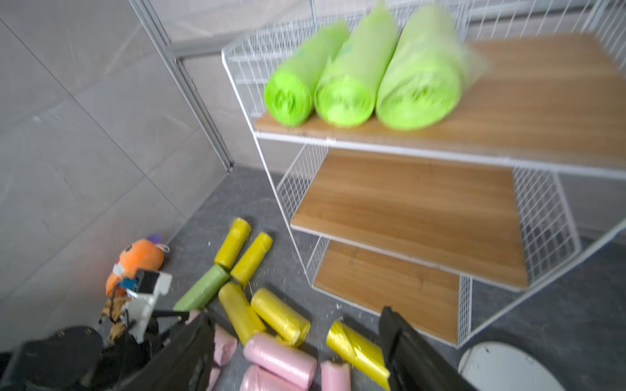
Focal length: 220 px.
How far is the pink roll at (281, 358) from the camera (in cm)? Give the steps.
Real size ≈ 13.9 cm
Edges: (248, 340), (313, 376)
Size in pixels = √((313 - 248)² + (376 - 340)²) = 74 px
Distance from the camera = focal length · real size / size in pixels = 220 · 13.9 / 74 = 41.3 cm
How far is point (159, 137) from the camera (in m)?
0.725
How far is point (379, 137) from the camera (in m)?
0.184
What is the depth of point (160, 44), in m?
0.661
